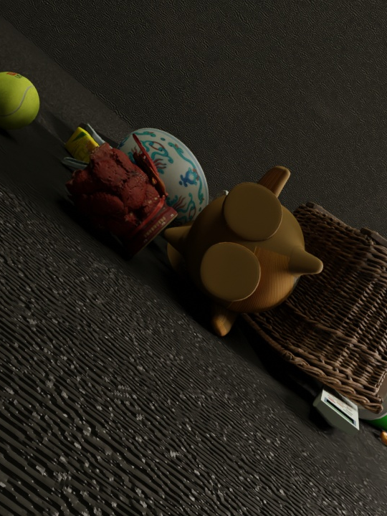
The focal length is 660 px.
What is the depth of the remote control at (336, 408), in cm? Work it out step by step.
Edge pixels: (313, 401), (359, 427)
True size parallel to the image plane ≈ 6.1 cm
Size in pixels = √((359 - 313)² + (427 - 401)²) = 53 px
Distance = focal length × true size / size in pixels = 660 × 6.1 / 53 = 76.0 cm
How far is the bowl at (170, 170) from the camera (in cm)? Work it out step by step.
Edge pixels: (139, 128), (199, 213)
True size parallel to the image plane ≈ 13.1 cm
Size in pixels = √((199 - 139)² + (213 - 128)²) = 104 px
Distance = focal length × true size / size in pixels = 660 × 13.1 / 104 = 83.1 cm
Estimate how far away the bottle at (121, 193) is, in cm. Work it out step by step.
Edge pixels: (92, 148), (166, 227)
True size parallel to the image plane ≈ 11.3 cm
Size in pixels = √((166 - 92)² + (227 - 148)²) = 108 px
Distance = focal length × true size / size in pixels = 660 × 11.3 / 108 = 69.1 cm
